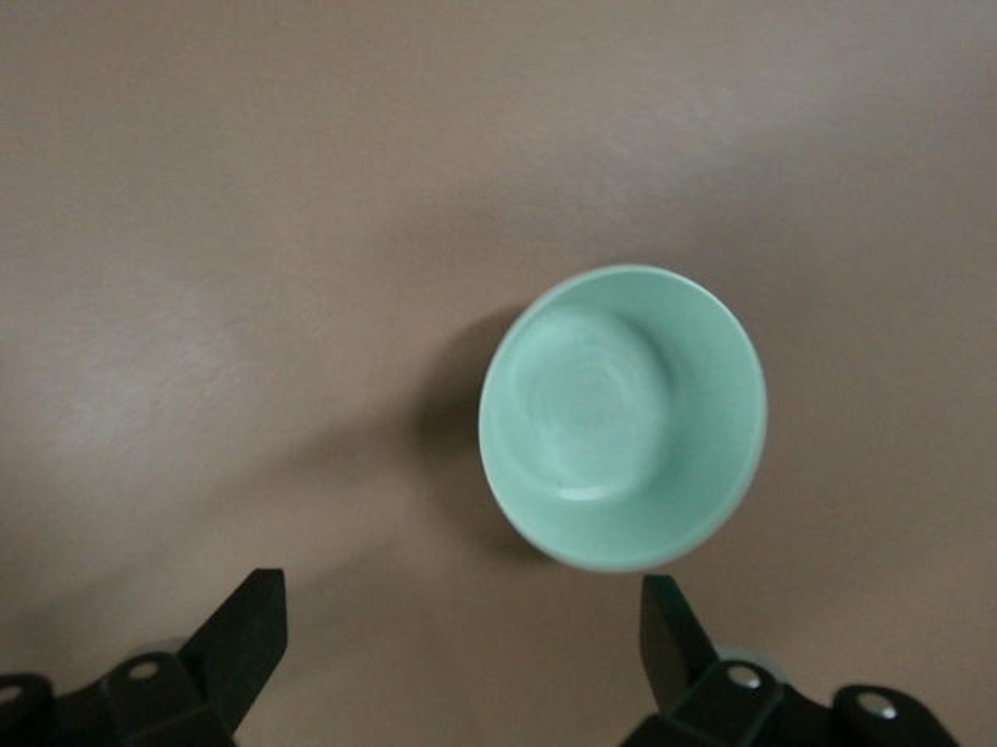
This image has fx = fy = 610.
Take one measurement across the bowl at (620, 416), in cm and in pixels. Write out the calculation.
True size ≈ 12.0 cm
Edge pixels: (622, 265), (622, 570)
Size in the image = 570 - 265 = 305 px
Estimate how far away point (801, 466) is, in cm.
30.9
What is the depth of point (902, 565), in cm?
33.1
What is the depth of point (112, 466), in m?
0.237
